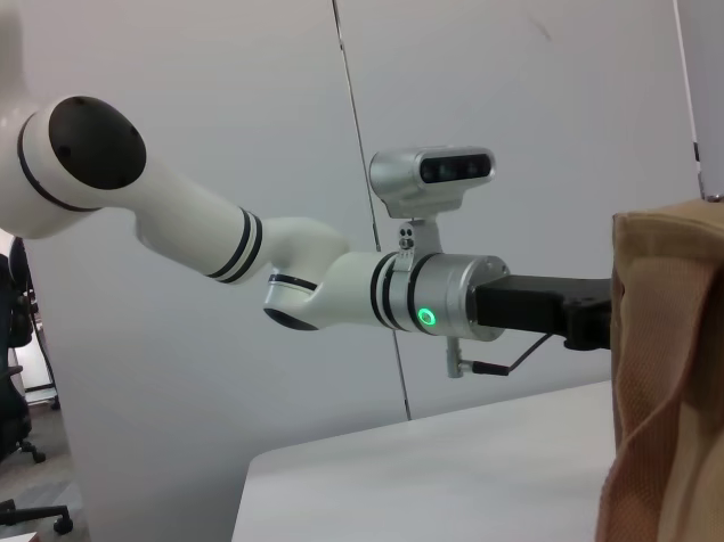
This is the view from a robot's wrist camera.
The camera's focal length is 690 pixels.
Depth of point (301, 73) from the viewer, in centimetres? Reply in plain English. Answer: The depth of point (301, 73) is 79cm.
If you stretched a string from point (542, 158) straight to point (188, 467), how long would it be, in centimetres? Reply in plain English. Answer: From point (542, 158) to point (188, 467) it is 55cm.
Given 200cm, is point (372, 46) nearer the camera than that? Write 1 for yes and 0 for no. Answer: 1
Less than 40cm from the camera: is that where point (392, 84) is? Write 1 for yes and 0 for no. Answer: 0
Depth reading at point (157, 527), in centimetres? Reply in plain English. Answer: The camera is separated from point (157, 527) by 80cm.
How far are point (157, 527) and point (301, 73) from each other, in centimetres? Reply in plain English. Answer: Measured point to point, point (157, 527) and point (301, 73) are 54cm apart.
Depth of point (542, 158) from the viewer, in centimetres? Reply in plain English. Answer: In camera coordinates, point (542, 158) has a depth of 83cm.
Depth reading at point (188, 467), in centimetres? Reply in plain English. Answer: The distance between the lens and point (188, 467) is 80cm.
